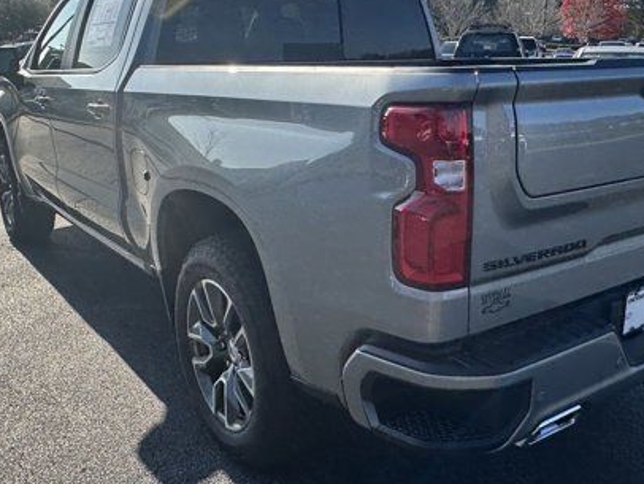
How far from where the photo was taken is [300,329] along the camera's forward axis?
236 centimetres

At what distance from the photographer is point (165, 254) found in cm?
326

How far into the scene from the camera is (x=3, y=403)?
11.5 ft

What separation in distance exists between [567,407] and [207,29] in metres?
2.53

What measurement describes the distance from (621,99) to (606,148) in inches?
6.9

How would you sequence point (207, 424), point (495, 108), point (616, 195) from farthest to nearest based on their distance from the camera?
point (207, 424), point (616, 195), point (495, 108)

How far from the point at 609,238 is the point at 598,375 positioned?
1.46 ft

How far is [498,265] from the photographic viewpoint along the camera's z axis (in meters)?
1.98

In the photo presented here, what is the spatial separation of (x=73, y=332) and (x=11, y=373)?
56 cm

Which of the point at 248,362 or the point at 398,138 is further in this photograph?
the point at 248,362

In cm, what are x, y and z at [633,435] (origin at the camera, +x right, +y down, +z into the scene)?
(136, 85, 306)

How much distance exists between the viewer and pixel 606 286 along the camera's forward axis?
2282mm

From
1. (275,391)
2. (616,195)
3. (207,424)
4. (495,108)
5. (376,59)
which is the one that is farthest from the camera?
(376,59)

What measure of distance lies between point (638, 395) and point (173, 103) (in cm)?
257

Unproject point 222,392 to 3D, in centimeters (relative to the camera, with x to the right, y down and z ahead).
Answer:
(-40, 61, 298)

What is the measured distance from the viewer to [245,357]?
2790 millimetres

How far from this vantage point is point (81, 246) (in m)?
6.03

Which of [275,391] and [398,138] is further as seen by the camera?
[275,391]

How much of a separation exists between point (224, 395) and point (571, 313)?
1.44m

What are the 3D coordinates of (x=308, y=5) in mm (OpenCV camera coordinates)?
(-75, -1317, 3871)

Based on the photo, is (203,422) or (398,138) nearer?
(398,138)

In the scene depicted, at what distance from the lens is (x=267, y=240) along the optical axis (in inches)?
94.6

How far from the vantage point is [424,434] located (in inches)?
81.6
